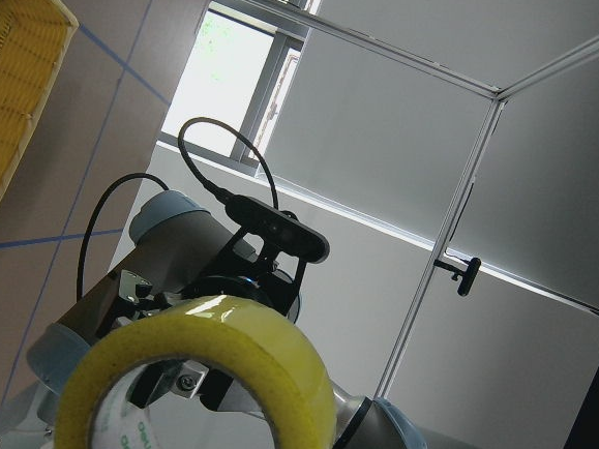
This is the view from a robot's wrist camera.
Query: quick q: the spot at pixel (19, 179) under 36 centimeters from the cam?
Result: No
